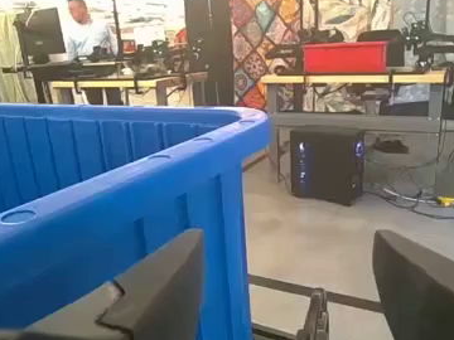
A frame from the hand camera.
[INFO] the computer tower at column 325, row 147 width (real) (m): 0.51
